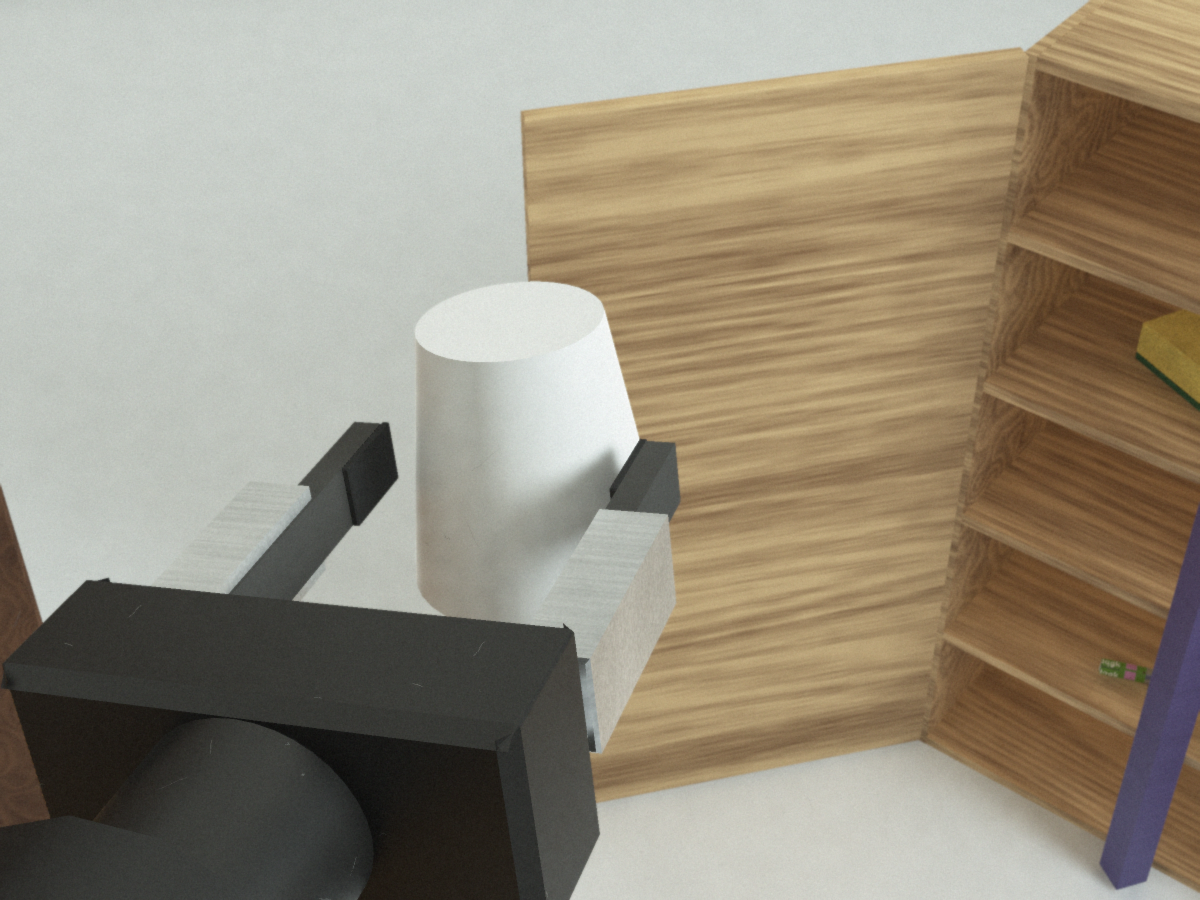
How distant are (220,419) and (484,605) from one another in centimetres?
169.4

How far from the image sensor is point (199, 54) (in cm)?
286.1

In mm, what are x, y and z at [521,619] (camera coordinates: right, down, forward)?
(-23, 49, 514)

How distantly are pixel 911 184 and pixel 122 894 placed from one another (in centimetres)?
109.4

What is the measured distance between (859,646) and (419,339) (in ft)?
3.92

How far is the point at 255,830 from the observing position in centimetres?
35.3

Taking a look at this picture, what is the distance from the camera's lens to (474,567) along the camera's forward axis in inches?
20.19

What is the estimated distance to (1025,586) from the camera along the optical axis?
1.70 meters

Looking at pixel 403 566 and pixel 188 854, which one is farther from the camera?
pixel 403 566

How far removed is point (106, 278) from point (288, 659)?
209.8 cm

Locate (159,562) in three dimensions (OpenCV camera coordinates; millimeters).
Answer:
(-485, 124, 1966)

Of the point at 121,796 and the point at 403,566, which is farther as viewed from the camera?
the point at 403,566

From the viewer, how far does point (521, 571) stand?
1.670 feet

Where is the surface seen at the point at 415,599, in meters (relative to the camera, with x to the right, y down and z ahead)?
(-0.198, 0.161, 1.917)

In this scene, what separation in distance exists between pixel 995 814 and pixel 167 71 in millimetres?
1811

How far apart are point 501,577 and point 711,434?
36.78 inches

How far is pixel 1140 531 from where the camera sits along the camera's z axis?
1541mm

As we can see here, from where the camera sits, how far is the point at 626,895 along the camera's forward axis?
1.62 meters

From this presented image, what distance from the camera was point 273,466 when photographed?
2.09m

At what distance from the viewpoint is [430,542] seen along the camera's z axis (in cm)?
52.3

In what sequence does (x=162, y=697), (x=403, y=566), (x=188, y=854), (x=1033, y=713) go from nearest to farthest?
(x=188, y=854) → (x=162, y=697) → (x=1033, y=713) → (x=403, y=566)

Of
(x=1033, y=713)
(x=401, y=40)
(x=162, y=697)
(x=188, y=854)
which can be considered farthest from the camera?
(x=401, y=40)
